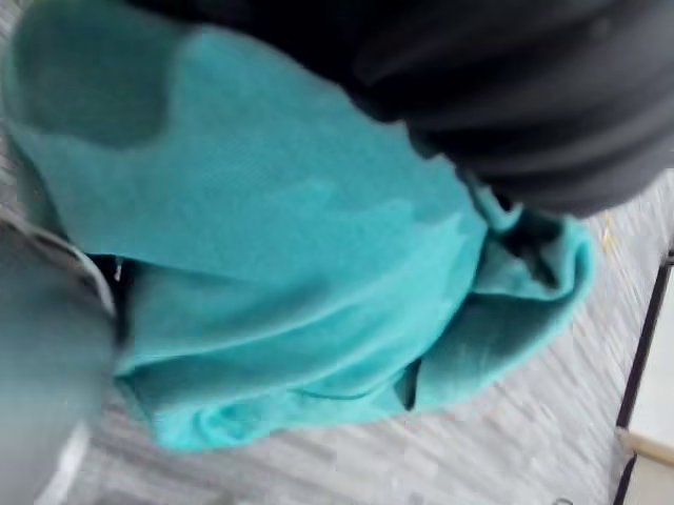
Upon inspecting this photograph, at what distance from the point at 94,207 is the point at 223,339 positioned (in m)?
0.042

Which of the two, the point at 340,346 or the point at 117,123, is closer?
the point at 117,123

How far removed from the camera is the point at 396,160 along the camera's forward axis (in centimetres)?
6.8

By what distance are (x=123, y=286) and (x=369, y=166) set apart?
0.072m

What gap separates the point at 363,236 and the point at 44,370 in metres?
0.088

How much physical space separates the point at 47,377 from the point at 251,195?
7.3 centimetres

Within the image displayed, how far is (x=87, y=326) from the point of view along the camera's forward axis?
0.275 feet

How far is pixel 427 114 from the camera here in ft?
0.206

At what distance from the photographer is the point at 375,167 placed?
6.8 cm

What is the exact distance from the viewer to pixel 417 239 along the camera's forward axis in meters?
0.075

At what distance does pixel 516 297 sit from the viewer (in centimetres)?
9.0

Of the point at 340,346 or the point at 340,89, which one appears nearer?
the point at 340,89

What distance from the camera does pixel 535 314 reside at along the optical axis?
0.296 ft

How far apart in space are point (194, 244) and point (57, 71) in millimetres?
40

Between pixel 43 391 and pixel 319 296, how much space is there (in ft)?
0.249

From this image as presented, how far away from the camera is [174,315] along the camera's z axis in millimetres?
82

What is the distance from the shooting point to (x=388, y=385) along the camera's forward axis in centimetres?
12.2

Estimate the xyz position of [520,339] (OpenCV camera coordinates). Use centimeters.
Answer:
(5.1, 2.3, 9.4)

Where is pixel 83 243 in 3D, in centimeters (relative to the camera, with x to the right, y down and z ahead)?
(-6.2, -0.4, 7.6)

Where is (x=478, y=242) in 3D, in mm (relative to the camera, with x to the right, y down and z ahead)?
(35, -5, 83)

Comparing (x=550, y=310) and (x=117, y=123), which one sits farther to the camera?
(x=550, y=310)
